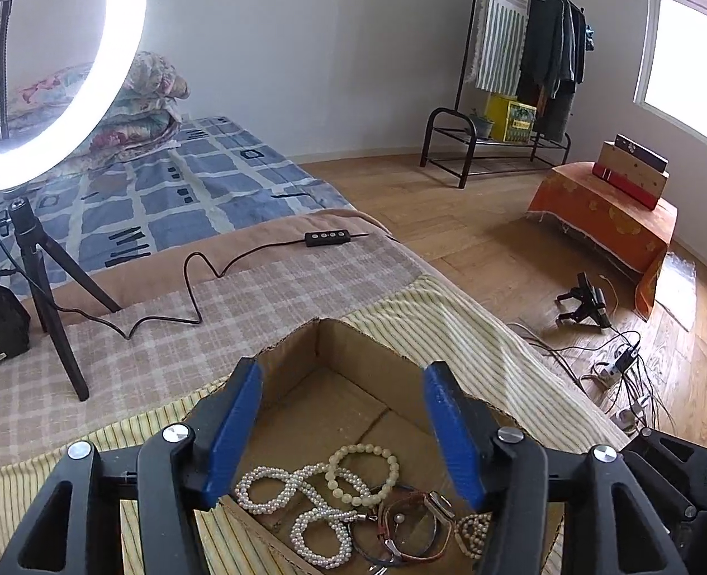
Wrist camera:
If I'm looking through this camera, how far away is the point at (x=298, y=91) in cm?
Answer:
145.2
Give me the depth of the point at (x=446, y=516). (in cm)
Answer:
19.9
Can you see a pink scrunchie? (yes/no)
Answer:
no
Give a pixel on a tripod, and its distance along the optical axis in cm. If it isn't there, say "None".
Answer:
(x=52, y=315), 23.5cm
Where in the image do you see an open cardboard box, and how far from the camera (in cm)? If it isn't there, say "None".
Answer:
(x=356, y=351), 29.7cm
